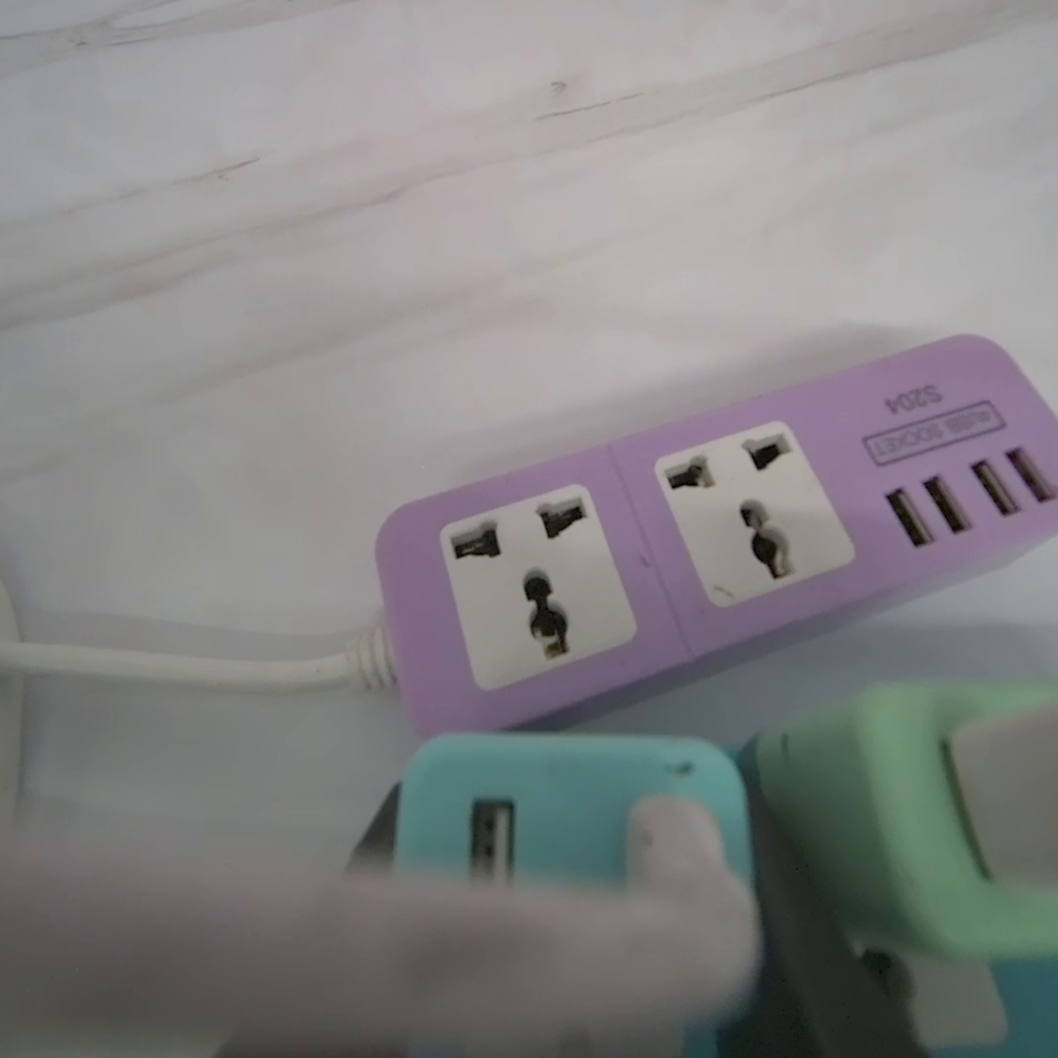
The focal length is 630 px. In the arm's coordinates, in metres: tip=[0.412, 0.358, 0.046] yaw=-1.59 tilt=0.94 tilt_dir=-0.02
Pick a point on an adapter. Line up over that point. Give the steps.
Adapter: at (606, 568)
Where the gripper would land: (548, 830)
Error right in the image ≈ 0.011 m
Error up in the image ≈ 0.040 m
Image right, in the arm's axes = (cos(yaw), sin(yaw)) = (cos(-1.59), sin(-1.59)) = (-0.019, -1.000)
Image up, in the arm's axes = (-sin(yaw), cos(yaw)) = (1.000, -0.019)
Move = error right * image right + error up * image up = 0.011 * (-0.019, -1.000) + 0.040 * (1.000, -0.019) = (0.040, -0.012) m
New position = tip + move = (0.412, 0.358) + (0.040, -0.012) = (0.452, 0.346) m
Distance to move = sqrt(0.040^2 + (-0.012)^2) = 0.042 m
Lined up before moving (within 0.02 m)? 0.042 >= 0.02, so no
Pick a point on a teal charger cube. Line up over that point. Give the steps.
Teal charger cube: at (643, 768)
Where the gripper would land: (548, 830)
Error right in the image ≈ 0.011 m
Error up in the image ≈ 0.006 m
Image right, in the arm's axes = (cos(yaw), sin(yaw)) = (cos(-1.59), sin(-1.59)) = (-0.019, -1.000)
Image up, in the arm's axes = (-sin(yaw), cos(yaw)) = (1.000, -0.019)
Move = error right * image right + error up * image up = 0.011 * (-0.019, -1.000) + 0.006 * (1.000, -0.019) = (0.006, -0.011) m
New position = tip + move = (0.412, 0.358) + (0.006, -0.011) = (0.418, 0.347) m
Distance to move = sqrt(0.006^2 + (-0.011)^2) = 0.013 m
Lined up before moving (within 0.02 m)? 0.013 < 0.02, so yes
